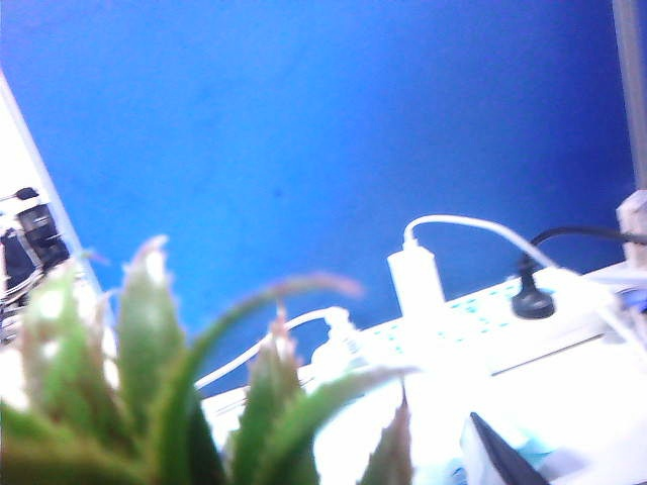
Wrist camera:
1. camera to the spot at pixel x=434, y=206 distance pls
roughly 49.8 centimeters
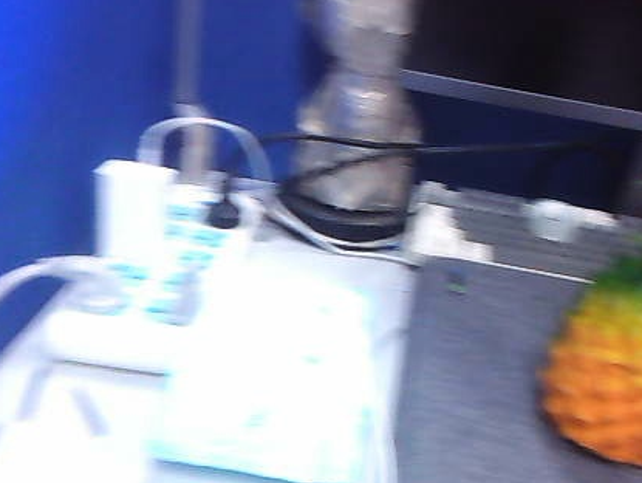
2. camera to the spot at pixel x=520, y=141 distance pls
roughly 77.3 centimeters
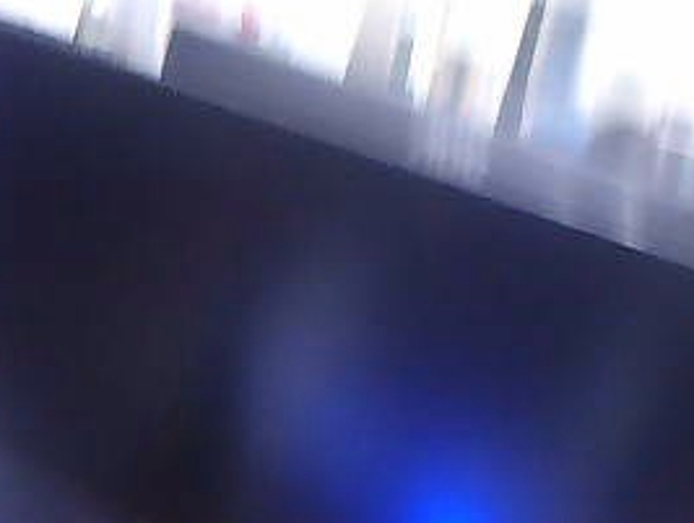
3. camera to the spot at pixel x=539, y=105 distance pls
roughly 332.2 centimeters
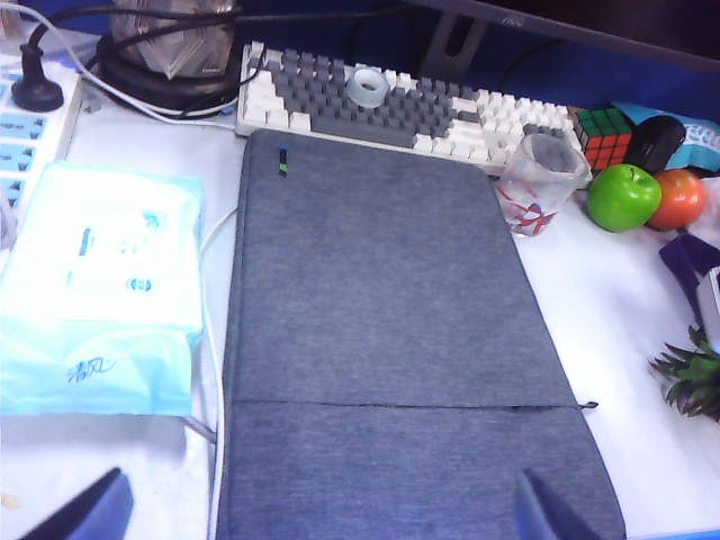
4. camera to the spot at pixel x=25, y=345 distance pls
roughly 28.8 centimeters
